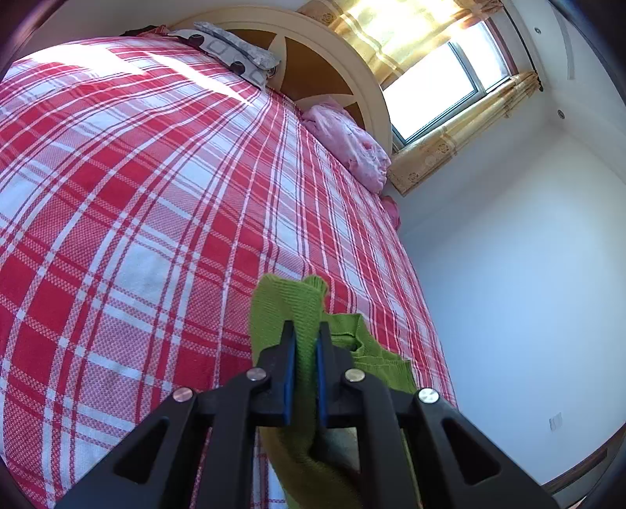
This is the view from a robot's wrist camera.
Tell me how far it is between the surface at (465, 161) and the surface at (393, 306). Use m. Just the number.
1.89
If I drew a straight line from the surface at (175, 229) to the surface at (199, 259), how long would it be? Use m. Just the number.
0.04
Estimate depth: the surface at (393, 306). Use m. Just the number.
0.52
Check: the surface at (199, 259) nearer than 0.1 m to camera? (Y/N)
N
